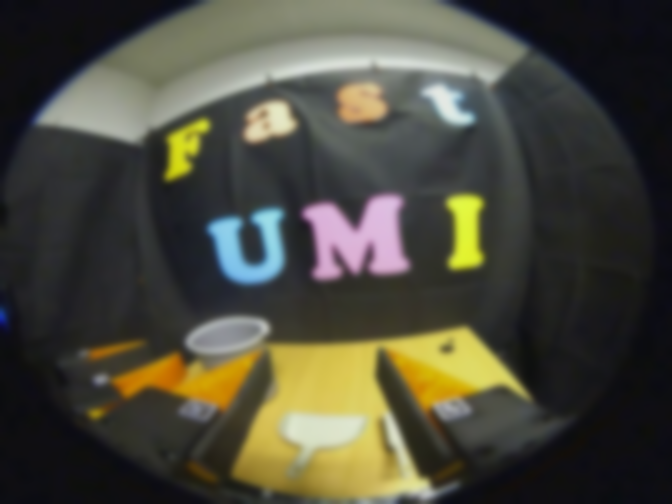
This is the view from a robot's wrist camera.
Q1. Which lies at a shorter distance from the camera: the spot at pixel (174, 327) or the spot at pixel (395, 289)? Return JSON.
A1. {"answer": "spot at pixel (395, 289)"}

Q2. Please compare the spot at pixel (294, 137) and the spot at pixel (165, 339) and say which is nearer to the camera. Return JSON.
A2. {"answer": "spot at pixel (294, 137)"}

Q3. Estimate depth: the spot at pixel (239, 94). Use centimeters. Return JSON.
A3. {"answer_cm": 49.3}

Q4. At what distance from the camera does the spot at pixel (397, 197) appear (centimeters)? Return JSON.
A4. {"answer_cm": 48.9}

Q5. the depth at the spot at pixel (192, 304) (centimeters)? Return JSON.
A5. {"answer_cm": 62.8}

